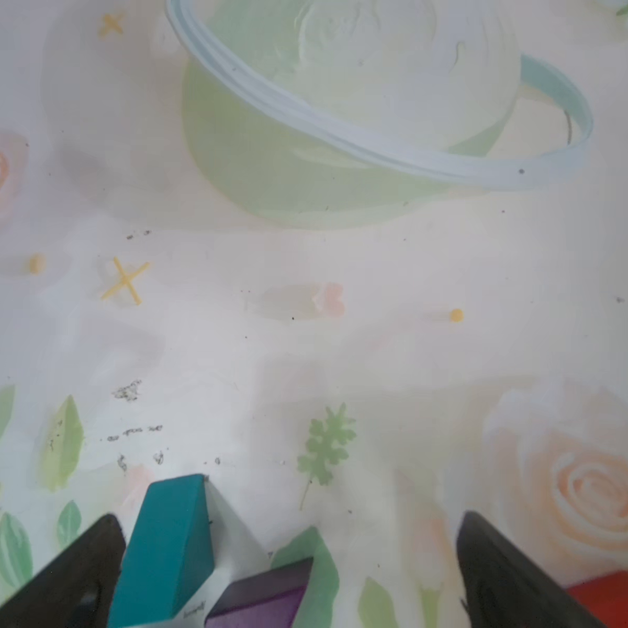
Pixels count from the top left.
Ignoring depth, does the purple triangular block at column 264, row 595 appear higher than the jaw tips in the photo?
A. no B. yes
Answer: A.
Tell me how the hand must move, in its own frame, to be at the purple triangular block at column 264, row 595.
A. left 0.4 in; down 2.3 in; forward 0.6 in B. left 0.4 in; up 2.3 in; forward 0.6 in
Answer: A.
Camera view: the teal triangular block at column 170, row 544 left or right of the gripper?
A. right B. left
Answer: B.
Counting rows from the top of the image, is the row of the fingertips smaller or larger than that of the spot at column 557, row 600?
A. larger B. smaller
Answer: B.
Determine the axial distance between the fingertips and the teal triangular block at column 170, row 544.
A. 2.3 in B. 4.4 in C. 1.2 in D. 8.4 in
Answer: C.
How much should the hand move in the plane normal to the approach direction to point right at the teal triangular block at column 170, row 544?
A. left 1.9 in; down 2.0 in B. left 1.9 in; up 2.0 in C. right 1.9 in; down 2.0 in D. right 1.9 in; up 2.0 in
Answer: A.
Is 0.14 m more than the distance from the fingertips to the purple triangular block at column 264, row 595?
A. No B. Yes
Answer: B.
